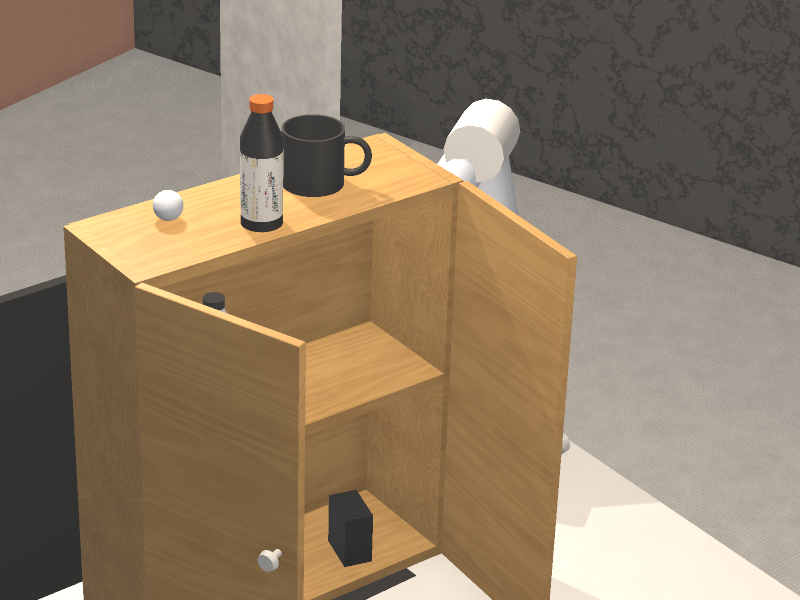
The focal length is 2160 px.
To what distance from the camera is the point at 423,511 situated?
322.1 centimetres

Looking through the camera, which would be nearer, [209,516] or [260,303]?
[209,516]

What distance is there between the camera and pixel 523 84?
6096 millimetres

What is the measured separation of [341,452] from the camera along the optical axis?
128.89 inches

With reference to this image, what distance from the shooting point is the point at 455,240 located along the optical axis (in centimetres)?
297.0

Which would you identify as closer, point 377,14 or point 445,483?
point 445,483

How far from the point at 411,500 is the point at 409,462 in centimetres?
6.4

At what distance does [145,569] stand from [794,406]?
8.728 ft

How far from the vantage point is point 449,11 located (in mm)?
6146

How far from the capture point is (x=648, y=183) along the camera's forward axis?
235.40 inches

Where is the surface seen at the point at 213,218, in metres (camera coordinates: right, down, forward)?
(-0.242, -0.106, 2.813)

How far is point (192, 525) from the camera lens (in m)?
2.775

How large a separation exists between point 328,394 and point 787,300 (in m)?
2.855

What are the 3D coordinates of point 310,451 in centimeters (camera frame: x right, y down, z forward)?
(-13.4, 22.6, 323.2)

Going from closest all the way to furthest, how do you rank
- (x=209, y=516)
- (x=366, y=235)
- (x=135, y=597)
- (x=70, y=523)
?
(x=209, y=516) < (x=135, y=597) < (x=366, y=235) < (x=70, y=523)

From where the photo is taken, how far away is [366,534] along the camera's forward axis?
10.344ft

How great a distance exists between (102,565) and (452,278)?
62.5 centimetres
